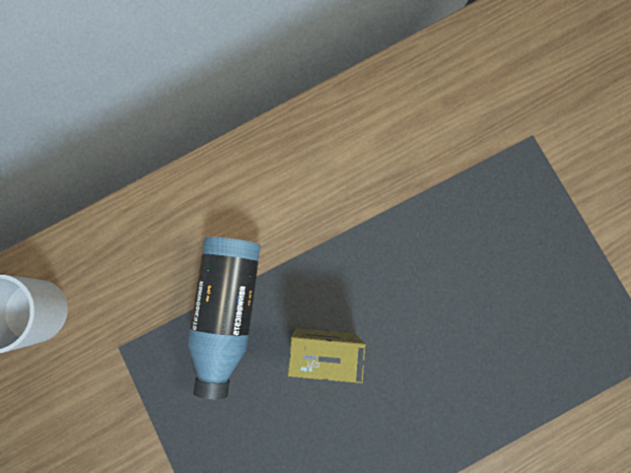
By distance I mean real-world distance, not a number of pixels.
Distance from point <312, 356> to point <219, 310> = 9.1 cm
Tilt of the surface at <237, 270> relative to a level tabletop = 28°
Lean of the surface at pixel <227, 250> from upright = 87°
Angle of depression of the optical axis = 83°
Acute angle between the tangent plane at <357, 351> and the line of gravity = 90°
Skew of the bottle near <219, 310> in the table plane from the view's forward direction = 8°
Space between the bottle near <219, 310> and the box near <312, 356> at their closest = 4.1 cm
